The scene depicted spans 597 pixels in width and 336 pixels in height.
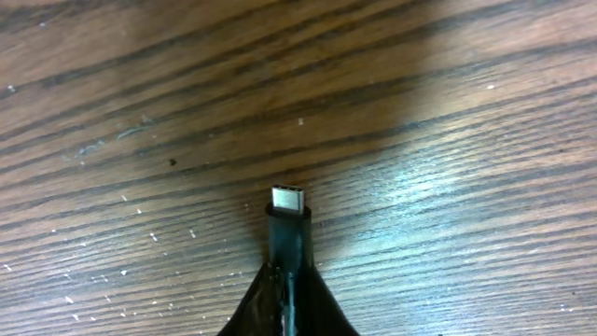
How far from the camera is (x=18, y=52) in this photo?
67mm

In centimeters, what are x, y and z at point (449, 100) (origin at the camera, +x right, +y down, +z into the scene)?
(3.4, -1.5, 6.7)

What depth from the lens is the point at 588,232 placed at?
8.3 centimetres

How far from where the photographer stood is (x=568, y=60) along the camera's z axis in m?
0.061

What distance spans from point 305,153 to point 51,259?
95mm

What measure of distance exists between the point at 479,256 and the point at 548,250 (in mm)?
19

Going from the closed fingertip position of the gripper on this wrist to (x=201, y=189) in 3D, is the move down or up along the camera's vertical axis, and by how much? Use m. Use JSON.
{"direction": "up", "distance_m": 0.028}

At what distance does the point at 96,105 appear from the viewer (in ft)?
0.236

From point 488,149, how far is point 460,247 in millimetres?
32

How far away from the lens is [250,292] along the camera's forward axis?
0.237ft

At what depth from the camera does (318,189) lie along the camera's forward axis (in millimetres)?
81

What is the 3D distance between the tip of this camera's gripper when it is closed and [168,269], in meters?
0.043

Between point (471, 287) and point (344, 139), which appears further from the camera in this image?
point (471, 287)

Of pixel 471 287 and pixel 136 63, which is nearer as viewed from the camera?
pixel 136 63

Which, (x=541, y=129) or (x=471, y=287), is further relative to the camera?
(x=471, y=287)

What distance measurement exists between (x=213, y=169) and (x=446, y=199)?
6.2cm

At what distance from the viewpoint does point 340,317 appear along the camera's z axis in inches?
2.39

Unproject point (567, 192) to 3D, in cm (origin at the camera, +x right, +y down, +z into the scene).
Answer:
(7.0, 0.7, 7.7)

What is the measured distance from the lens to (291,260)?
0.087 m

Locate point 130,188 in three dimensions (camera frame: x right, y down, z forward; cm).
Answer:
(-4.6, 0.6, 8.4)

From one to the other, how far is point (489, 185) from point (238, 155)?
6.5 centimetres

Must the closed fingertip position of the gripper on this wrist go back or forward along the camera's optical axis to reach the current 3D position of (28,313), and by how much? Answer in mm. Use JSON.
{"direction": "forward", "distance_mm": 23}

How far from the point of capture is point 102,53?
6.6 centimetres

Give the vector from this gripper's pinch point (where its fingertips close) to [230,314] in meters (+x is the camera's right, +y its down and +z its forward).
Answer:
(-0.024, 0.020, 0.016)
